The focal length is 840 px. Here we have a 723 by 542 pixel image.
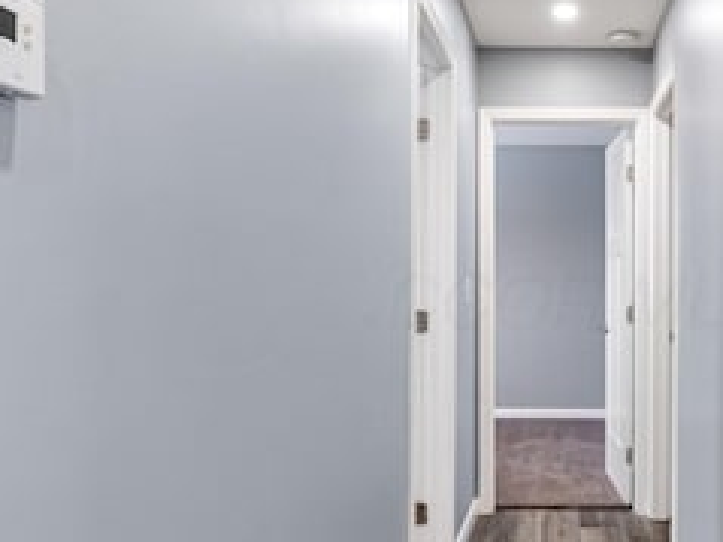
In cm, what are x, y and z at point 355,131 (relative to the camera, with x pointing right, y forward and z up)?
(1, 192, 30)

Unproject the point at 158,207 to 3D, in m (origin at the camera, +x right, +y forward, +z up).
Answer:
(-0.22, 1.07, 0.07)

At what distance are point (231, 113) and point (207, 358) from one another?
0.34m

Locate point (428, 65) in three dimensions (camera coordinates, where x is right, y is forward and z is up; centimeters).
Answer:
(28, 332, 79)

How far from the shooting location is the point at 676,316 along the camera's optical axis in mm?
3060

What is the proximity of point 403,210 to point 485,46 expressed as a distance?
2086mm

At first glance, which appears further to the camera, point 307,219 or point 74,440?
point 307,219

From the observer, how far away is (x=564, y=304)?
7263 millimetres

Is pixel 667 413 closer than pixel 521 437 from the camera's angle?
Yes

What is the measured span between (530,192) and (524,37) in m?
3.35

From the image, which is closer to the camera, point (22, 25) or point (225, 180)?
point (22, 25)

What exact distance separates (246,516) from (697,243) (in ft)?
6.05

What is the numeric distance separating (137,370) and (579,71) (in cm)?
358

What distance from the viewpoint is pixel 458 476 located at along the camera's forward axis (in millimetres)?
3622

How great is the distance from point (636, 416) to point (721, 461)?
202 centimetres

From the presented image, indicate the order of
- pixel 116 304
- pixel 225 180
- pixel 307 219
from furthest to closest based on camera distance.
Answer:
pixel 307 219
pixel 225 180
pixel 116 304

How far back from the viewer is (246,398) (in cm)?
131

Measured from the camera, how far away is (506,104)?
4214mm

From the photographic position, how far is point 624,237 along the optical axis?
4437 millimetres

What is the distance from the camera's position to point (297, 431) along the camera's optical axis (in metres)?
1.53

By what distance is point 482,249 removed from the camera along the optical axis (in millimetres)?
4055

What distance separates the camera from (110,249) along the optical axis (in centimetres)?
97

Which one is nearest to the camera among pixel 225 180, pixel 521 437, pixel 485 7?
pixel 225 180
